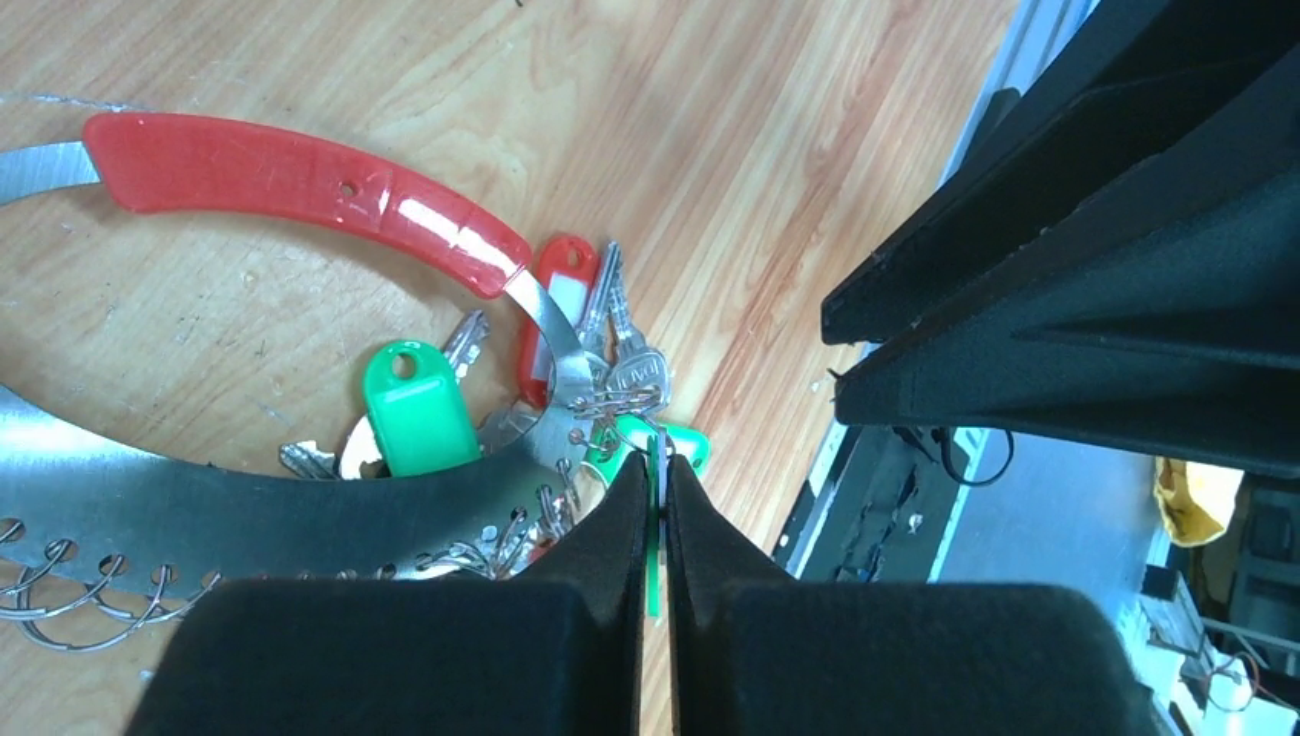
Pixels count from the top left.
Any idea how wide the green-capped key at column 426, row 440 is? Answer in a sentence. I'd put it at 2 cm.
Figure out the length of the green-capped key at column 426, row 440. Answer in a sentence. It comes to about 3 cm.
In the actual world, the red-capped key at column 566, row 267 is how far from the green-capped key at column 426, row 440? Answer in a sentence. I get 6 cm.
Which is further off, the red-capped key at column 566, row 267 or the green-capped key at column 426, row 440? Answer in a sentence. The red-capped key is more distant.
